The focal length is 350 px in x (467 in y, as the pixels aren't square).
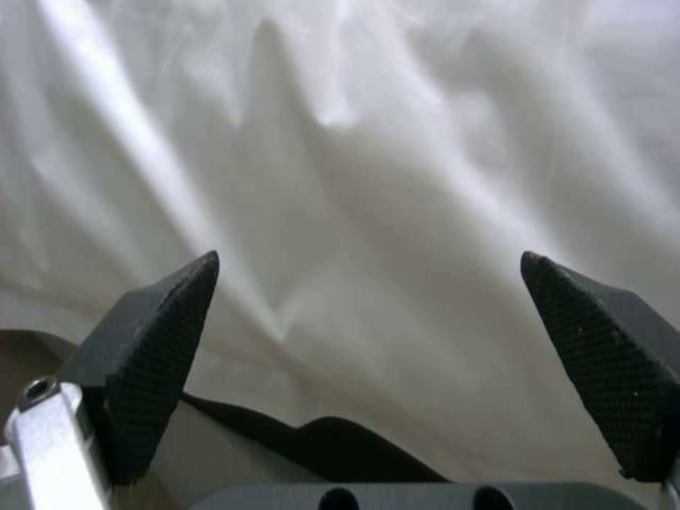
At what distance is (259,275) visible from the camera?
215mm

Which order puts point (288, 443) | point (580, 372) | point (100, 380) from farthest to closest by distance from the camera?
point (288, 443) → point (580, 372) → point (100, 380)

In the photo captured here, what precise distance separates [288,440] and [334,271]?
0.126 m

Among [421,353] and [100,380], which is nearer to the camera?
[100,380]

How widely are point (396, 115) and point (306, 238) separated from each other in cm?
7.2

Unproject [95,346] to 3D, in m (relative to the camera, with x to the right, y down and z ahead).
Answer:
(-0.053, 0.014, 0.074)

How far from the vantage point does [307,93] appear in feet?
0.568

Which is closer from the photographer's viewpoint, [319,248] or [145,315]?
[145,315]

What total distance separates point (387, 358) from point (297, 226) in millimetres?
78

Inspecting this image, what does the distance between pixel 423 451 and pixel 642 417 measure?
6.33 inches

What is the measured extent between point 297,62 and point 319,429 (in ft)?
0.614

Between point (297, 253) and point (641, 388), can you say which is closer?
point (641, 388)

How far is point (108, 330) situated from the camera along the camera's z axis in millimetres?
79

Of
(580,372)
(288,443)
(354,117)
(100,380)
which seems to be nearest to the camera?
(100,380)

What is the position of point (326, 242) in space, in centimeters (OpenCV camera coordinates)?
(-0.8, -0.6, 20.1)

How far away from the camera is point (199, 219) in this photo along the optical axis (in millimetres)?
207

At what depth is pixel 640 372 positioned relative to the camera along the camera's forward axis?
75 millimetres

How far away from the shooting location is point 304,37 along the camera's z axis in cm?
16.5

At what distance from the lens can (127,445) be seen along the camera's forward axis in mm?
71

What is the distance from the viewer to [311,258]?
0.675ft

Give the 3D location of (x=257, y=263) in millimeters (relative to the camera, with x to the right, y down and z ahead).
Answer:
(-50, 3, 213)

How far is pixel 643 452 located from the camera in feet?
0.249
